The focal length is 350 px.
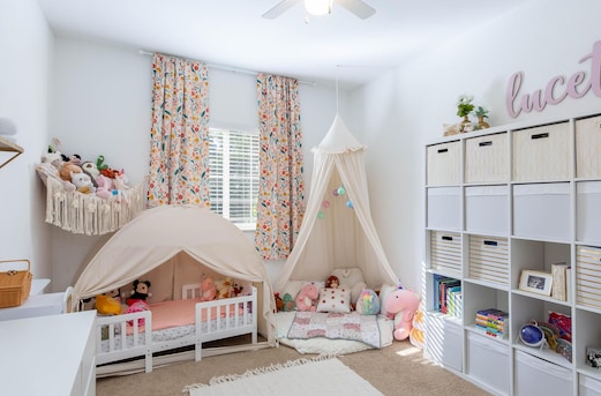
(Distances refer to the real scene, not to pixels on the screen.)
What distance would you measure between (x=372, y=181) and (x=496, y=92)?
1.84 meters

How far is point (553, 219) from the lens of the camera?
7.07 feet

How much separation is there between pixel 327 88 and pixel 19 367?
167 inches

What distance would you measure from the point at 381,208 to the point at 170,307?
2590mm

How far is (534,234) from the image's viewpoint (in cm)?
225

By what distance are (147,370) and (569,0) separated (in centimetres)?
412

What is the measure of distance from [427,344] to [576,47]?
254 cm

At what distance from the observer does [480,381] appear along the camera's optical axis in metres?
2.57

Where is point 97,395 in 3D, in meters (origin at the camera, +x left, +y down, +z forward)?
(1.42, 1.38, 2.47)

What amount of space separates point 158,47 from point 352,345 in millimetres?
3437

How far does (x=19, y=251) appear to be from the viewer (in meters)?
2.32

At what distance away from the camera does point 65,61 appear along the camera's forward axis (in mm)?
3376

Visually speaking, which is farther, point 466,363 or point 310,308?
point 310,308

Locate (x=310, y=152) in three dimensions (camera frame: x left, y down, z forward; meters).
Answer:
(-0.14, -0.58, 4.56)

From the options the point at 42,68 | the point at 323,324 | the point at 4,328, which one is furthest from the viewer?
the point at 323,324

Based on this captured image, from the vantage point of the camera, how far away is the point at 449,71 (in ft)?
11.0

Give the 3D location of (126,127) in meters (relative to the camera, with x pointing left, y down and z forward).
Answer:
(1.76, -0.71, 3.60)

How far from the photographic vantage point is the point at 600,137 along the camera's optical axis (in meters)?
1.95

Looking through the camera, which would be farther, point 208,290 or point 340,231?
point 340,231

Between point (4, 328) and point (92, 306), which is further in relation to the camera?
point (92, 306)

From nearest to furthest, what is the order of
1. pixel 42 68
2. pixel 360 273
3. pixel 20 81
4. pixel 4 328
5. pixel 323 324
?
pixel 4 328, pixel 20 81, pixel 42 68, pixel 323 324, pixel 360 273

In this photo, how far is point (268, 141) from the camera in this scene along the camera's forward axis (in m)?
4.23

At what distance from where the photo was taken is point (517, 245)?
7.87 ft
